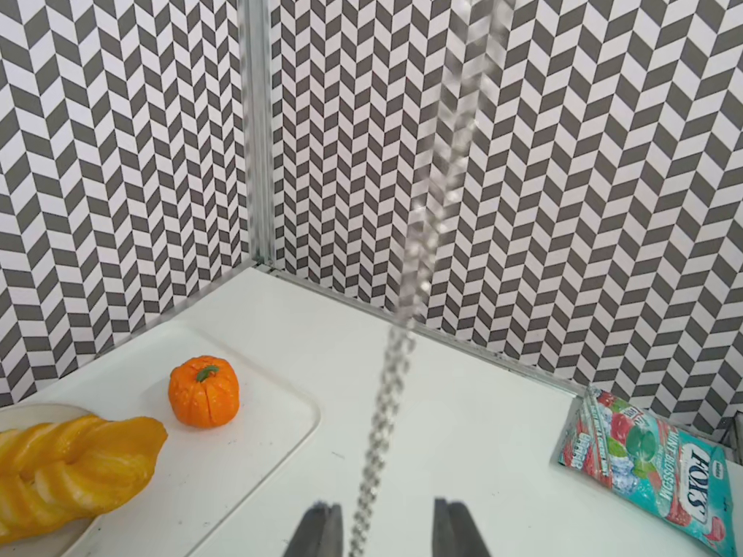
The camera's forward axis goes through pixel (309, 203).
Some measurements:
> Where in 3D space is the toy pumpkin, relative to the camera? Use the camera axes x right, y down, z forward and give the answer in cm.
(-14.9, 15.0, 50.0)
